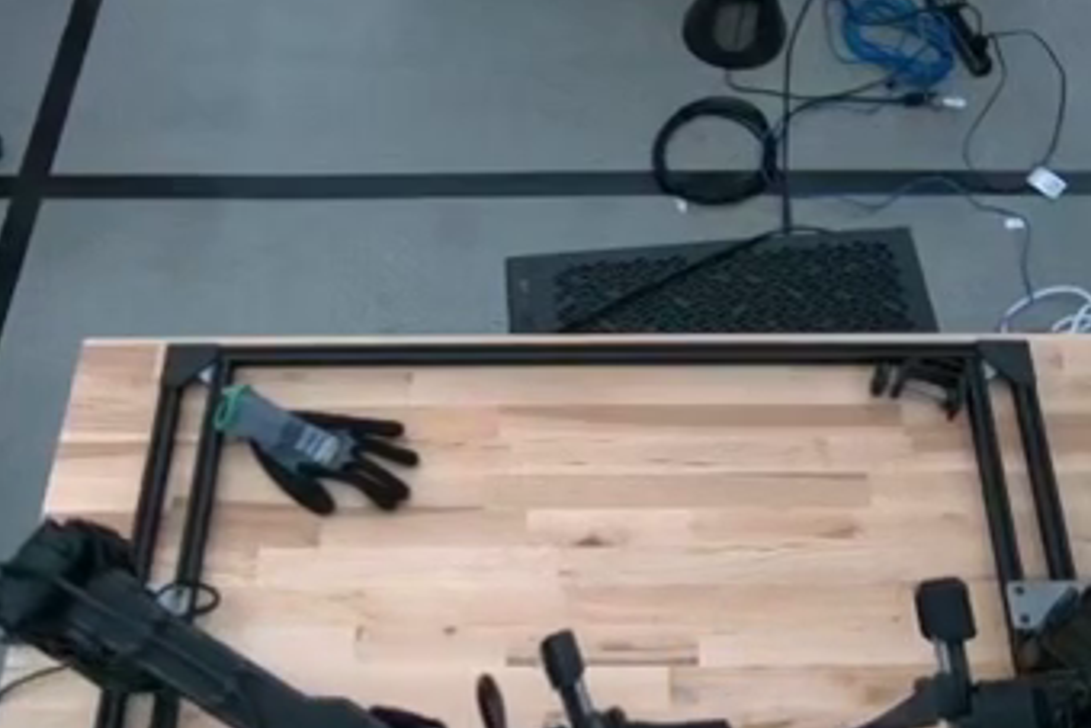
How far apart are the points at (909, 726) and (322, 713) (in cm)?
35.7
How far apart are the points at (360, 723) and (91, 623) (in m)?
0.172
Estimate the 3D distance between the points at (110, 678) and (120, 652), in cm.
31.1
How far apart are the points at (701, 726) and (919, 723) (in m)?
0.131
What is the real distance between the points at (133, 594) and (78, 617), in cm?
3.3
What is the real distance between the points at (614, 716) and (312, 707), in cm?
18.6
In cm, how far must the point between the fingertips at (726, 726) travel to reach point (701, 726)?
2.0
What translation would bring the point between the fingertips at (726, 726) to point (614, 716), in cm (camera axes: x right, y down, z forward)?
-7.2, -1.1, -2.2
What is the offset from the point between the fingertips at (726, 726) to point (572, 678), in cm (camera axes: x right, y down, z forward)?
-9.8, -3.6, -3.3
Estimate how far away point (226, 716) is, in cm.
62.1
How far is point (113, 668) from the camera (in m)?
0.891
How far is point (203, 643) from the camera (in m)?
0.630
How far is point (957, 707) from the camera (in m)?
0.605
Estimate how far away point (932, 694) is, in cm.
60.1
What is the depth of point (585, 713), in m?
0.630
